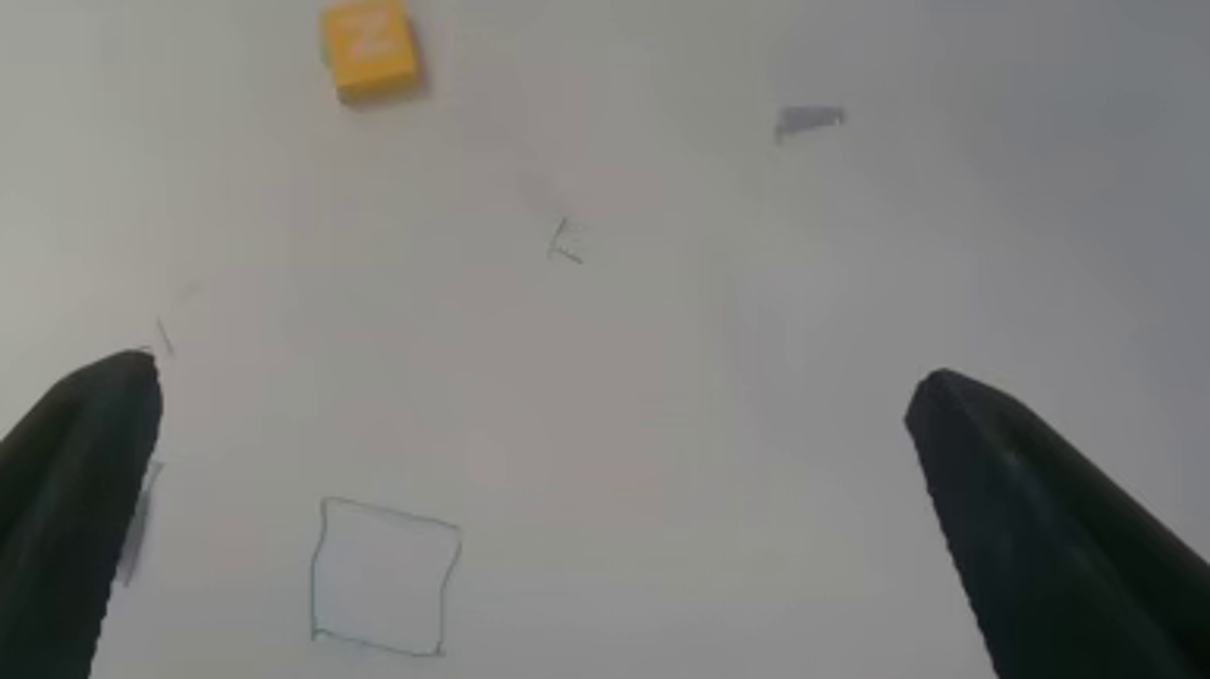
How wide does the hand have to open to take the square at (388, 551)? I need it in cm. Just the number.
4.8
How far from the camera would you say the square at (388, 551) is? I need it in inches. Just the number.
14.2
